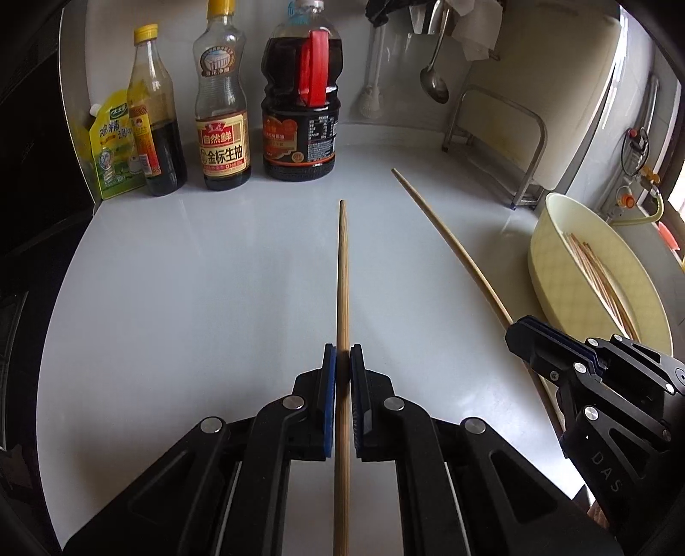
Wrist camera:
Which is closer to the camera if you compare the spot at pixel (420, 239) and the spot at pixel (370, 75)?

The spot at pixel (420, 239)

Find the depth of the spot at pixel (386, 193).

32.8 centimetres

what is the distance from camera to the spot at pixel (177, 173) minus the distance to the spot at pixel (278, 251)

4.6 centimetres

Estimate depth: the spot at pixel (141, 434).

12.2 centimetres

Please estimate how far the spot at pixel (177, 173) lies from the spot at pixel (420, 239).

33.2 centimetres

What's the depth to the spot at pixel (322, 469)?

13.2 centimetres

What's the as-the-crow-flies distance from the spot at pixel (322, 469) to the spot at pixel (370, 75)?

51.4 centimetres

